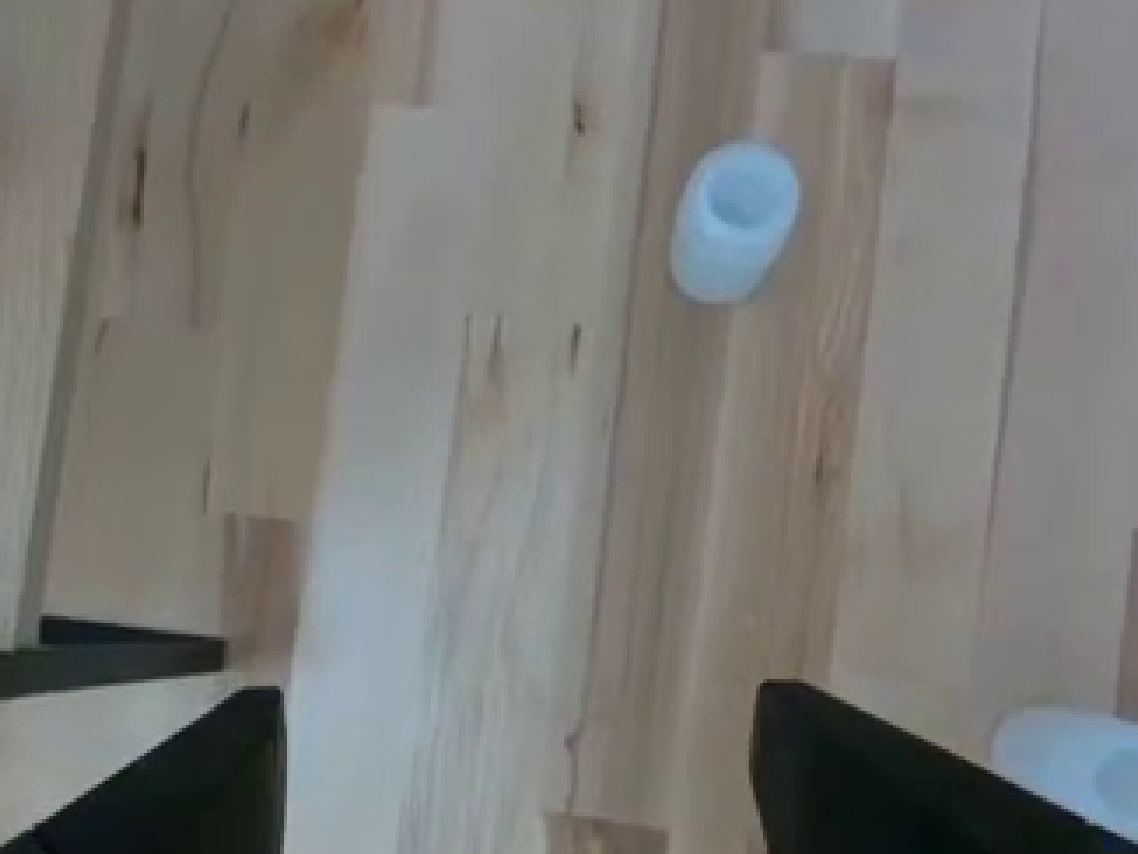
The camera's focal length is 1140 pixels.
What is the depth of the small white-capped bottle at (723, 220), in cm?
32.6
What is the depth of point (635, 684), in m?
0.374
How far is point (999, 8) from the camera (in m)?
0.373
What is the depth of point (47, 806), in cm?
39.8
